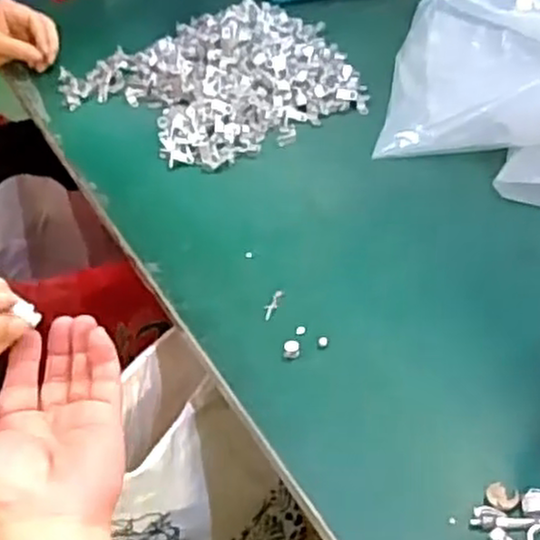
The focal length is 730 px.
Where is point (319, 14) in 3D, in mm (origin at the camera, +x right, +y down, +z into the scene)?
(68, -333, 981)

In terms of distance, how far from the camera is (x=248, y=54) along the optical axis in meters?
0.797

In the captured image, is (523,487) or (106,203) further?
(106,203)

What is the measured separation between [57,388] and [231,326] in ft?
0.507

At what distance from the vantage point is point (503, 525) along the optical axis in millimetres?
406

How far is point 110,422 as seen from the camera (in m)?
0.397

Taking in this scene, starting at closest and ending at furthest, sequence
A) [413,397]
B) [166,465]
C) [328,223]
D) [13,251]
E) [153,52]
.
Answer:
[413,397] < [166,465] < [328,223] < [153,52] < [13,251]

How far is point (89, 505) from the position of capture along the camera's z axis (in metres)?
0.353

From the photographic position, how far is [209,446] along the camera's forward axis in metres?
0.611

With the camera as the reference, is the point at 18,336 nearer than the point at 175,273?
Yes

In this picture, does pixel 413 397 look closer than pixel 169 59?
Yes

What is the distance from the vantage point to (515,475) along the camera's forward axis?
0.437m

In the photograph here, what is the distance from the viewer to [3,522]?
34.6 cm

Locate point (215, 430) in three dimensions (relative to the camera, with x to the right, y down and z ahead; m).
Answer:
(-0.045, 0.137, 0.613)

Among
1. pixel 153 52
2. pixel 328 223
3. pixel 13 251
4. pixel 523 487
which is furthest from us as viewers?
pixel 13 251

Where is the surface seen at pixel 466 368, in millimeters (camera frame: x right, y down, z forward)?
(140, 70, 499)

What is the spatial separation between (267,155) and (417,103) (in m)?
0.162

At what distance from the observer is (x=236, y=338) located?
1.791ft

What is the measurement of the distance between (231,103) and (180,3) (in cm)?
39.4

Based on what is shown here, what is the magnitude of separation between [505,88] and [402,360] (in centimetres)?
32.8

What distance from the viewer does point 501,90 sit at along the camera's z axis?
2.287 feet

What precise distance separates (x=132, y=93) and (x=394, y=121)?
0.294 m

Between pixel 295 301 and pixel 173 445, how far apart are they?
14.8cm
